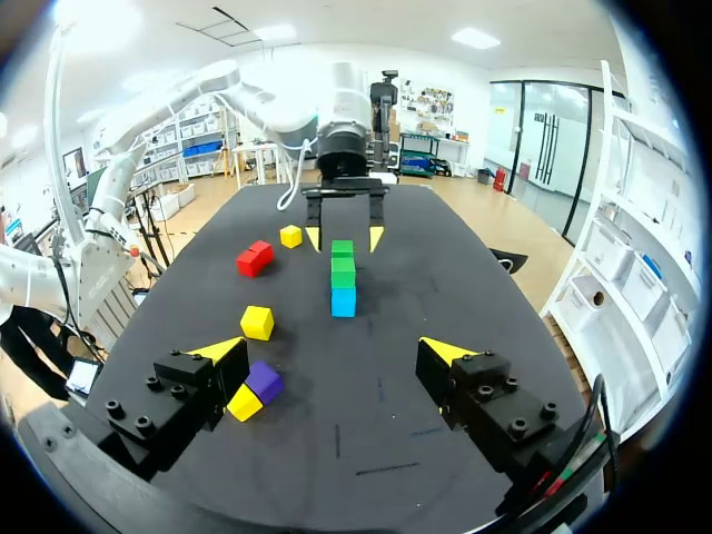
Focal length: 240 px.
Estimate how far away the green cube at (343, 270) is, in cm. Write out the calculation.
True size: about 3.7 cm
Edge pixels: (343, 258), (343, 287)
Size in pixels = 287 - 258 = 29 px
Depth = focal length * true size / size in pixels = 240 * 3.7 / 29 = 30.6 cm
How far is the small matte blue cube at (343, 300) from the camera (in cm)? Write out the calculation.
True size: about 3.7 cm
Edge pixels: (343, 288), (343, 316)
Size in pixels = 316 - 288 = 28 px
Depth = focal length * true size / size in pixels = 240 * 3.7 / 28 = 31.7 cm
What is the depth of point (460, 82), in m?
3.285
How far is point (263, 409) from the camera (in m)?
0.193
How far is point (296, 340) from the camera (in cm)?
27.1
